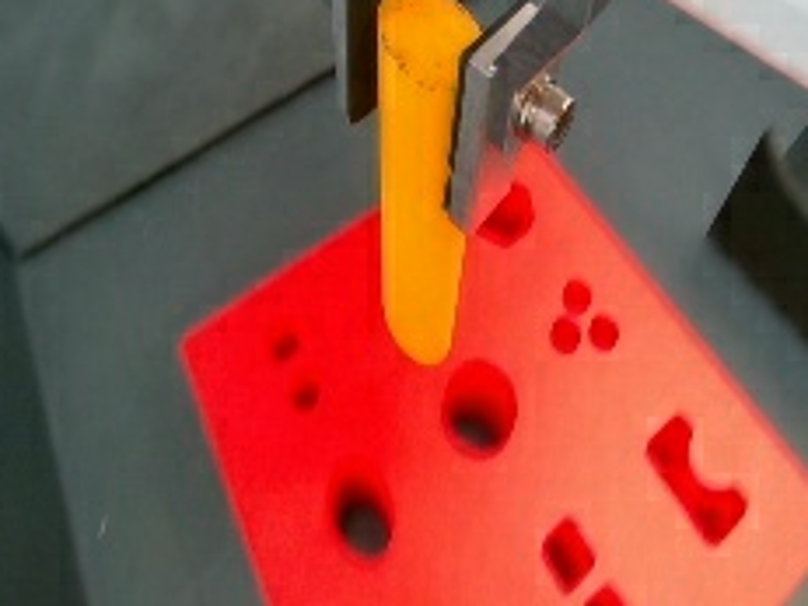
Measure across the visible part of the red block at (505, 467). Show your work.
Physical size ≈ 23.9 cm
Endpoints: (257, 566), (731, 378)
Size in pixels = √((731 - 257)² + (566 - 378)²) = 510 px
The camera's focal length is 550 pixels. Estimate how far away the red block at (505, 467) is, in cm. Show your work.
Distance from the camera = focal length · physical size / size in pixels = 550 · 23.9 / 510 = 25.8 cm
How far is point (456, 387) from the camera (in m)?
0.29
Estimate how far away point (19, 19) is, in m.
0.35
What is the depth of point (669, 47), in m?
0.46
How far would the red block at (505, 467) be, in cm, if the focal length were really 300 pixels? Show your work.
Distance from the camera = focal length · physical size / size in pixels = 300 · 23.9 / 510 = 14.1 cm
